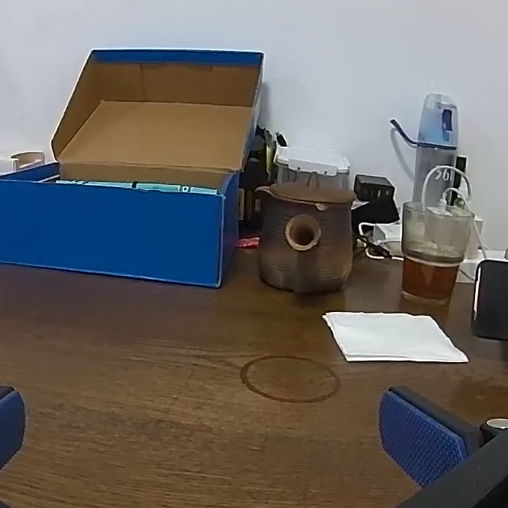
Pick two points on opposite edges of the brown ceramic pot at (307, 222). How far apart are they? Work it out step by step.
Physical span ≈ 9.9 cm
Edges: (260, 238), (352, 238)
Apparent span = 352 − 260 = 92 px
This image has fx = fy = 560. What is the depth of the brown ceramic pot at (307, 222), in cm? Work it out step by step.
Distance = focal length × physical span ÷ apparent span = 560 × 9.9 ÷ 92 = 60.3 cm
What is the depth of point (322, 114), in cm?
88.0
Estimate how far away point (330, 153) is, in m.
0.893
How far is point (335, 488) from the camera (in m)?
0.283
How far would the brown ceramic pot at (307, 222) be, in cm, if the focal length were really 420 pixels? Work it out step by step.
Distance = focal length × physical span ÷ apparent span = 420 × 9.9 ÷ 92 = 45.2 cm
